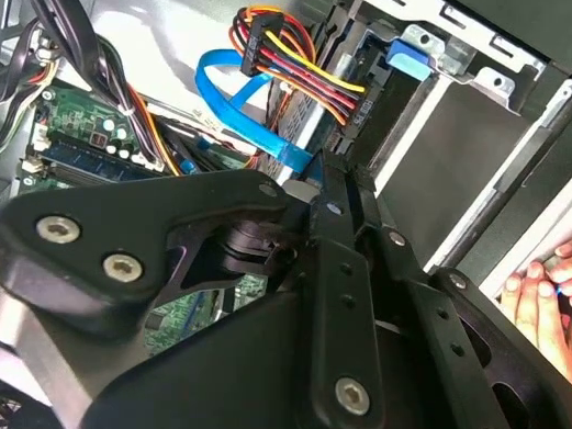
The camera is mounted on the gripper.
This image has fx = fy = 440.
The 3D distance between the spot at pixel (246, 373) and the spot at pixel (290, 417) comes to 0.010m.
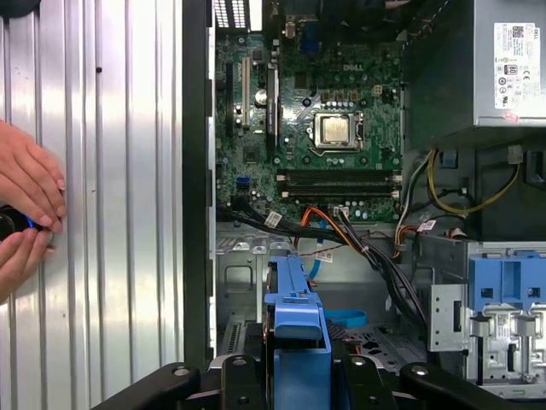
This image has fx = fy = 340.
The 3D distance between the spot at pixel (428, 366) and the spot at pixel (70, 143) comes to 0.492m.
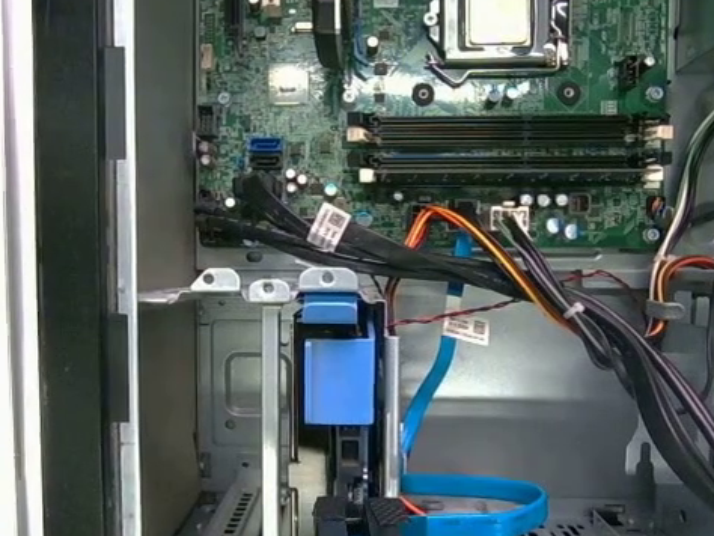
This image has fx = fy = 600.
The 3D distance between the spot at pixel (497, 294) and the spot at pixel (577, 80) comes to 0.125m.
